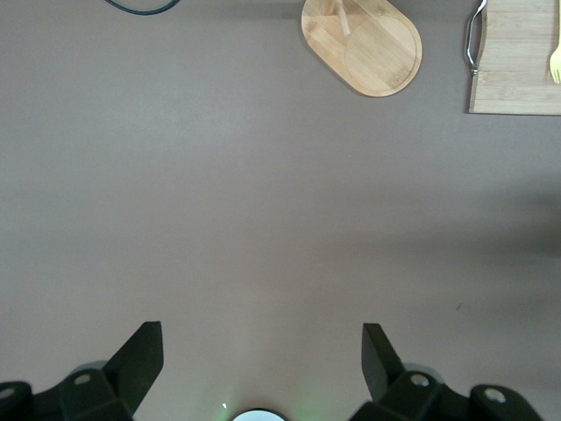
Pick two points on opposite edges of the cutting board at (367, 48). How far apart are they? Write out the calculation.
Actual size ≈ 18.2 cm
Endpoints: (311, 48), (421, 48)
Size in pixels = 421 − 311 = 110 px
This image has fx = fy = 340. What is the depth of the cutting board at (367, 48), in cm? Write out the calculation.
Depth = focal length × actual size ÷ size in pixels = 340 × 18.2 ÷ 110 = 56.3 cm
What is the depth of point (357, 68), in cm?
56.9
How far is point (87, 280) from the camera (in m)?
0.67
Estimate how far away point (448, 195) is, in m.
0.61
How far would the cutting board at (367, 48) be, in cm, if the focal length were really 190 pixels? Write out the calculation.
Depth = focal length × actual size ÷ size in pixels = 190 × 18.2 ÷ 110 = 31.4 cm
